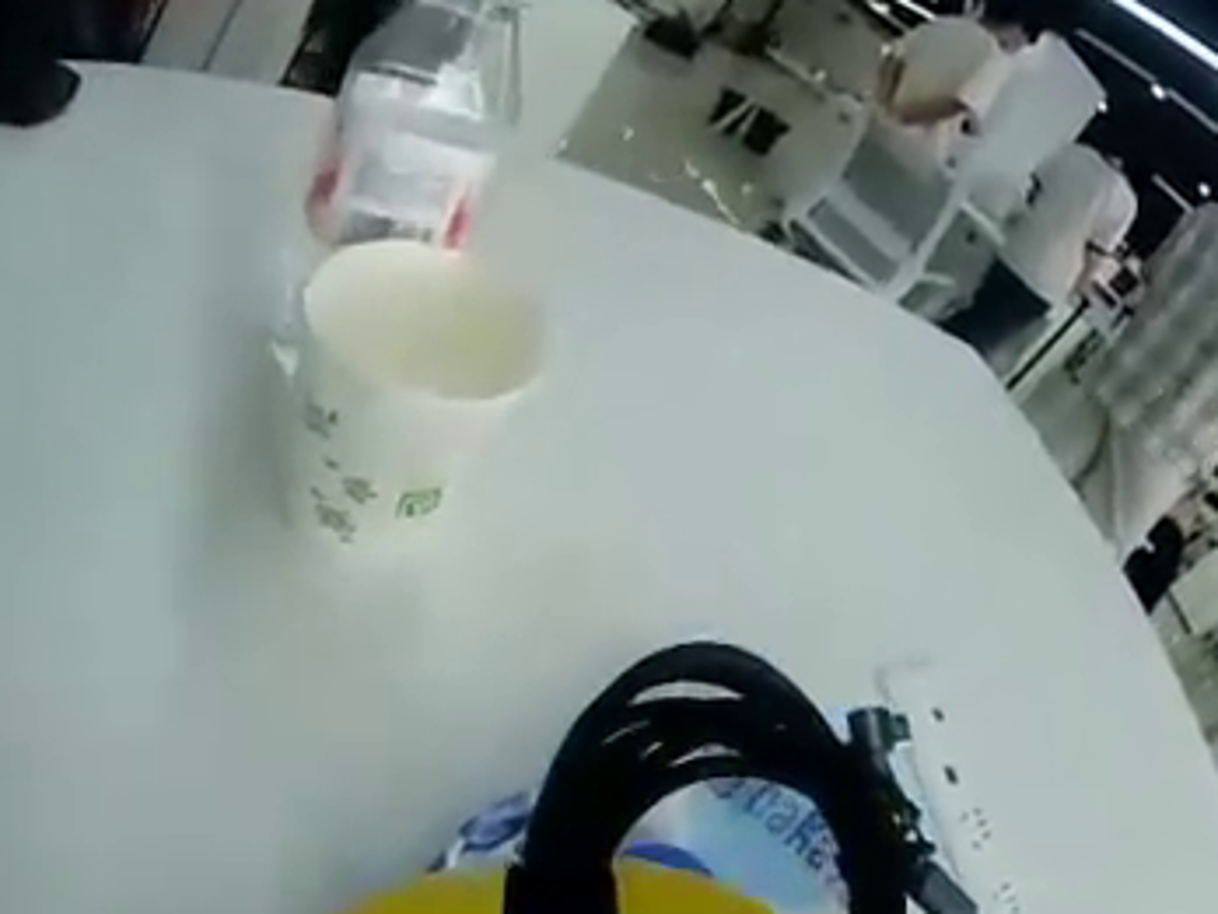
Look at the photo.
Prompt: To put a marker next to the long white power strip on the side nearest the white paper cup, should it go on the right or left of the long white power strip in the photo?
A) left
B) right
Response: A

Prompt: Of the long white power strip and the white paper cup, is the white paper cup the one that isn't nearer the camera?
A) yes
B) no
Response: B

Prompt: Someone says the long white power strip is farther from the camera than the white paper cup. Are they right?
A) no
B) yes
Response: B

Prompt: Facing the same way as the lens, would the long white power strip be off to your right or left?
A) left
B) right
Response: B

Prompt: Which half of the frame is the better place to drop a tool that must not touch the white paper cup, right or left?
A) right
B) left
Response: A

